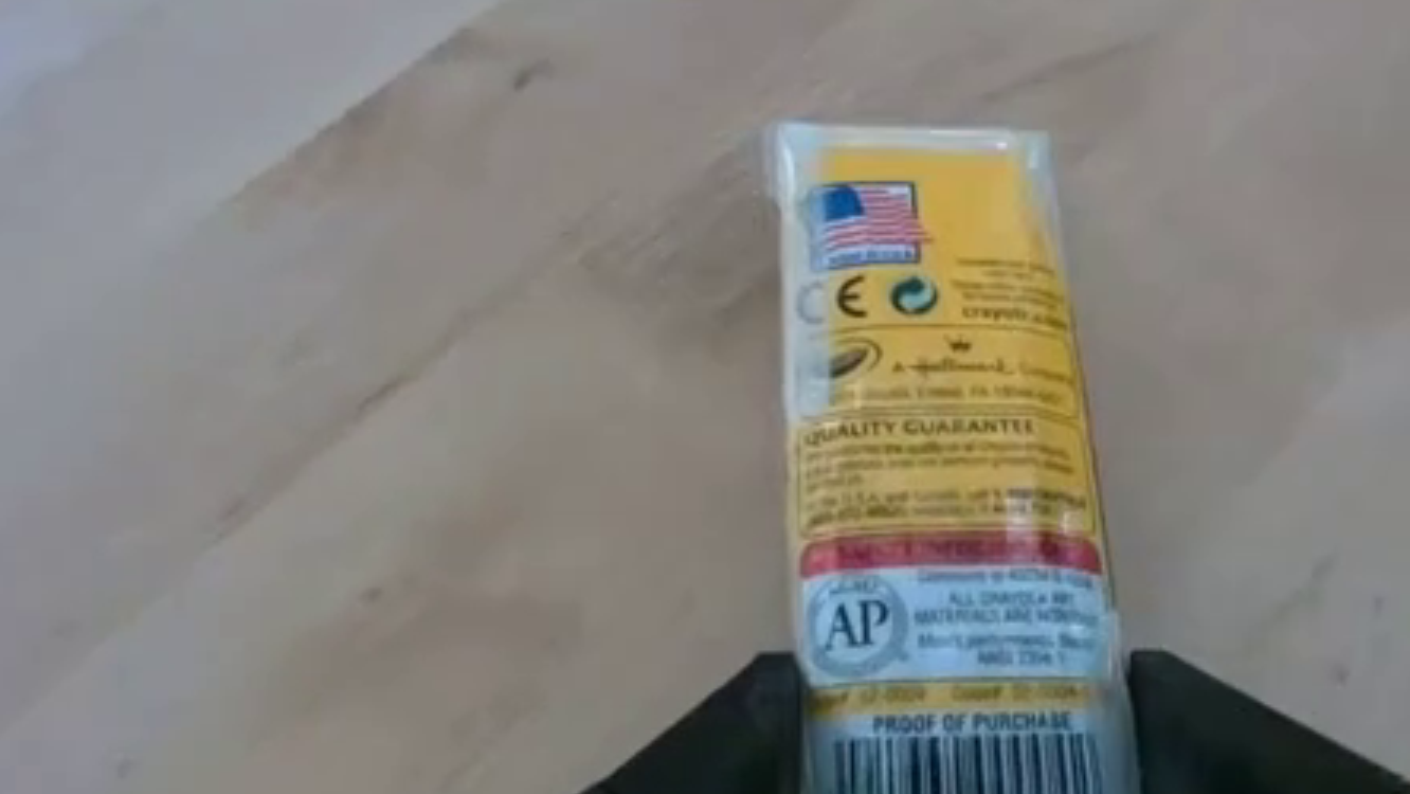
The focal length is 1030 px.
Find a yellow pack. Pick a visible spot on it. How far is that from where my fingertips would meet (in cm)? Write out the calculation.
Where the fingertips would meet: pixel (957, 689), depth ~ 11.0 cm
Yellow pack: pixel (970, 767), depth ~ 9.0 cm
Ahead = object depth - fingertip depth = 9.0 - 11.0 = -2.0 cm
Right of the fingertips ~ -0.1 cm
Down from the fingertips ~ 0.4 cm
Straight-line distance = sqrt(ahead**2 + right**2 + down**2) = sqrt((-2.0)**2 + (-0.1)**2 + 0.4**2) = 2.0 cm
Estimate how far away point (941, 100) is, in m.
0.15
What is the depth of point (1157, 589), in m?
0.12
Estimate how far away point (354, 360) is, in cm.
13.1
